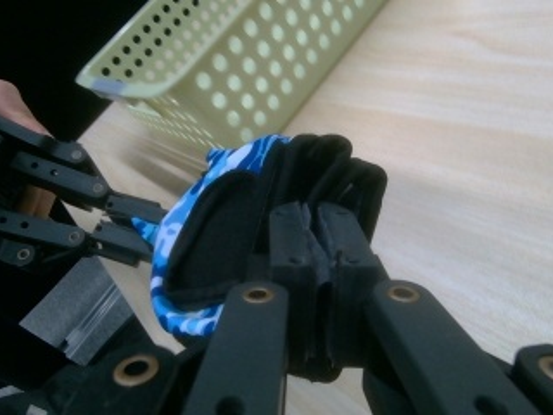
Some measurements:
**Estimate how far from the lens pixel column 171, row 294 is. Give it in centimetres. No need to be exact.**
Estimated at 12 centimetres.

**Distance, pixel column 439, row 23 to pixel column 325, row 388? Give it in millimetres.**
That's roughly 235 millimetres.

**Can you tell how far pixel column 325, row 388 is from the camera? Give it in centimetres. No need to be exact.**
It's 15 centimetres away.

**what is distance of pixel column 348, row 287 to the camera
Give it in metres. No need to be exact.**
Depth: 0.07 metres.

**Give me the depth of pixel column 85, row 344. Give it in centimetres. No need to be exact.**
Around 130 centimetres.

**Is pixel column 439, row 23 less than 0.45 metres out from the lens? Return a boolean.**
true

